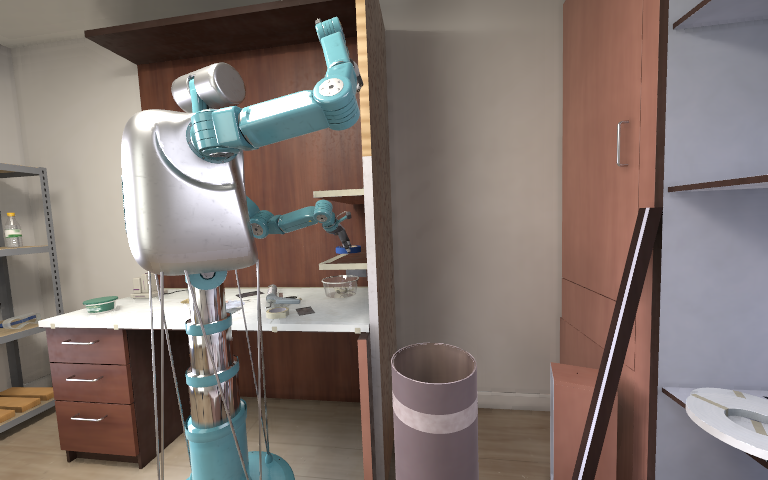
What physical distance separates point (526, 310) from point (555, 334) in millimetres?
215

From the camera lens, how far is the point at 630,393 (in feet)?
3.67

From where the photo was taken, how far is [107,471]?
142.6cm

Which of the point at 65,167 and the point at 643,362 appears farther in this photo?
the point at 65,167

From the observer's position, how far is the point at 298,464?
4.669ft

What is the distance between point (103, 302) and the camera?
4.807ft

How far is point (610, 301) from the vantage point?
1.22m

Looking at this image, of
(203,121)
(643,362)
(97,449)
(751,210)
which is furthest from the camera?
(97,449)

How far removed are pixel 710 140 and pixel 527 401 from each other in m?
1.54

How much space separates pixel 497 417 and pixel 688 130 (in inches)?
63.66

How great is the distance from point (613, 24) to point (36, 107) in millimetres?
3523

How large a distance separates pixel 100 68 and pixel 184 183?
2.19m

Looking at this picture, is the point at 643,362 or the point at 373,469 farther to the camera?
the point at 373,469

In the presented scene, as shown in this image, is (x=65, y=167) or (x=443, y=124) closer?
(x=443, y=124)

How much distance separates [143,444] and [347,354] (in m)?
1.09

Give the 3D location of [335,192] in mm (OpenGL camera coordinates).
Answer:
(-194, 190, -1162)

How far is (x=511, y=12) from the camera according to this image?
63.35 inches

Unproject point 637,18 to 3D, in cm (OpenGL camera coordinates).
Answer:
(89.7, 78.3, -102.6)

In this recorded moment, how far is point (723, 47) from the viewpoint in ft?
2.90

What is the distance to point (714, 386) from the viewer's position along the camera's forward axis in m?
0.96

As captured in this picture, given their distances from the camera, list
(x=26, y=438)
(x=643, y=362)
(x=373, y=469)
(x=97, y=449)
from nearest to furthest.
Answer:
(x=643, y=362) → (x=373, y=469) → (x=97, y=449) → (x=26, y=438)

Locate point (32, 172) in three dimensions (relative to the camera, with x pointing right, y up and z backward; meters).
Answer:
(-2.197, 0.422, -1.814)

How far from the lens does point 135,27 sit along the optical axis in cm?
157.9
